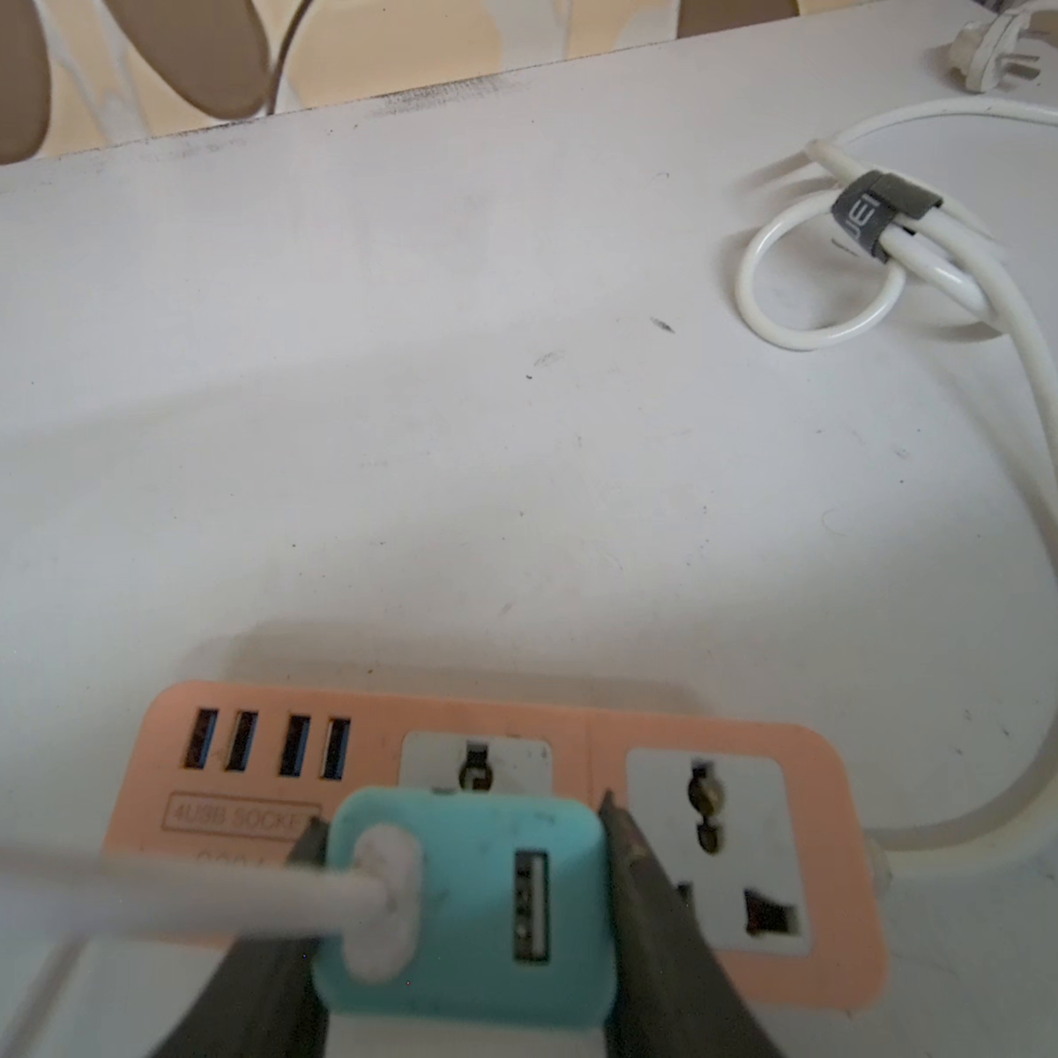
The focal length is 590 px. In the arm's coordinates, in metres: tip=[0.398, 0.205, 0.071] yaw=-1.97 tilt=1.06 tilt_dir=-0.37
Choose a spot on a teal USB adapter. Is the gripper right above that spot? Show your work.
Teal USB adapter: at (473, 924)
Where the gripper would land: (458, 856)
Offset right in the picture ~ 0.003 m
Offset up in the picture ~ -0.010 m
Picture right, in the arm's axes = (cos(yaw), sin(yaw)) = (cos(-1.97), sin(-1.97)) = (-0.389, -0.921)
Picture up, in the arm's axes = (-sin(yaw), cos(yaw)) = (0.921, -0.389)
Move = offset right * picture right + offset up * picture up = 0.003 * (-0.389, -0.921) + (-0.010) * (0.921, -0.389) = (-0.010, 0.001) m
Target = tip + move = (0.398, 0.205) + (-0.010, 0.001) = (0.388, 0.206) m
Distance to move = sqrt((-0.010)**2 + 0.001**2) = 0.010 m
Lined up (within 0.02 m)? 0.010 < 0.02, so yes
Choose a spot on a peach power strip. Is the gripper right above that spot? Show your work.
Peach power strip: at (822, 924)
Where the gripper would land: (458, 856)
Offset right in the picture ~ 0.071 m
Offset up in the picture ~ -0.007 m
Picture right, in the arm's axes = (cos(yaw), sin(yaw)) = (cos(-1.97), sin(-1.97)) = (-0.389, -0.921)
Picture up, in the arm's axes = (-sin(yaw), cos(yaw)) = (0.921, -0.389)
Move = offset right * picture right + offset up * picture up = 0.071 * (-0.389, -0.921) + (-0.007) * (0.921, -0.389) = (-0.034, -0.063) m
Target = tip + move = (0.398, 0.205) + (-0.034, -0.063) = (0.364, 0.142) m
Distance to move = sqrt((-0.034)**2 + (-0.063)**2) = 0.072 m
Lined up (within 0.02 m)? 0.072 >= 0.02, so no
